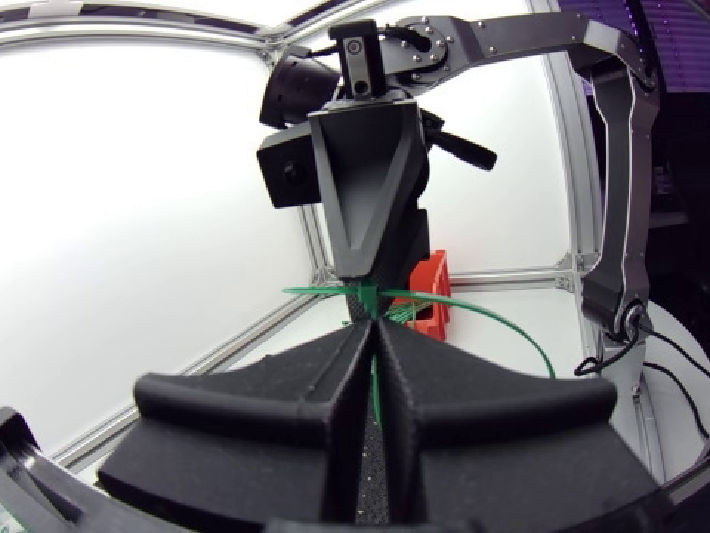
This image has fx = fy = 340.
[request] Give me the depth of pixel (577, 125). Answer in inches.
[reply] ~20.7 inches
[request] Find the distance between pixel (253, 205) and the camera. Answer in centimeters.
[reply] ~83.2 centimeters
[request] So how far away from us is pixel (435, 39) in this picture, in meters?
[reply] ~0.216 meters
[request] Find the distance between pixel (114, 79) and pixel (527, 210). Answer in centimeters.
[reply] ~94.7 centimeters
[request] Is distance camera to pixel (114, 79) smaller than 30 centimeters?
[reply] no
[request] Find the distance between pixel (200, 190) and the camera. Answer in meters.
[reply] ~0.696 meters
